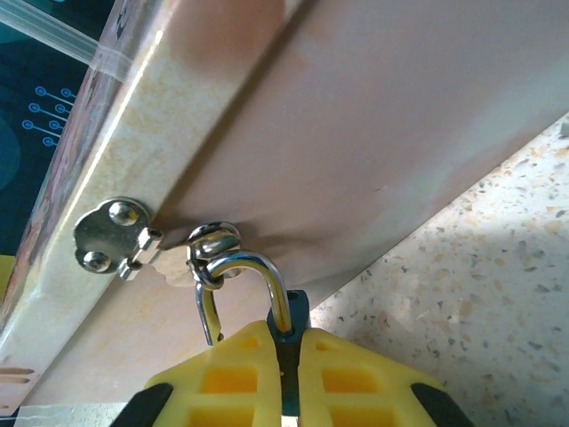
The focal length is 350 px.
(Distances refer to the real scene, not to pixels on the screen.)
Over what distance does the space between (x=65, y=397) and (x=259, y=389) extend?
0.323 ft

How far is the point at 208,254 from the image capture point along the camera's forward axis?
0.083 m

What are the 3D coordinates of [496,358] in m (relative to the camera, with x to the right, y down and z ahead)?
(0.049, 0.033, 0.079)

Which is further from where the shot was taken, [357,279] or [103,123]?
[357,279]

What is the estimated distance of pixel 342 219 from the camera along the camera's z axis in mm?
97

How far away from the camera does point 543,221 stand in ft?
0.264

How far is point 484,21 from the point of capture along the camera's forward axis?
63 millimetres

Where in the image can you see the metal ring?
(214,243)

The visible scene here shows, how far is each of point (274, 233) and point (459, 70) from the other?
0.056 meters

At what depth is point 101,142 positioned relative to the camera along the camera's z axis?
0.061 meters

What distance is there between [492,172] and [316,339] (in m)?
0.064

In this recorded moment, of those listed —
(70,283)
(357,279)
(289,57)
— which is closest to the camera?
(289,57)

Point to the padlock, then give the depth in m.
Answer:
[293,311], 0.096 m

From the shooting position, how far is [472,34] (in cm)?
6.4

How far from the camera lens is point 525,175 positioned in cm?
8.6

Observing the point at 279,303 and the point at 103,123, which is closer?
the point at 103,123

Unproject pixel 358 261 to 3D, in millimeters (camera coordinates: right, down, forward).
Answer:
(23, 14, 110)

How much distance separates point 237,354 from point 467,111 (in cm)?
7.4

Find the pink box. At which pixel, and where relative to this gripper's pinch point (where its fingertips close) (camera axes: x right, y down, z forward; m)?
(373, 133), offset (0.018, -0.053, -0.016)

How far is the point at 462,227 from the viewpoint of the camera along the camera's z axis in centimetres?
9.4
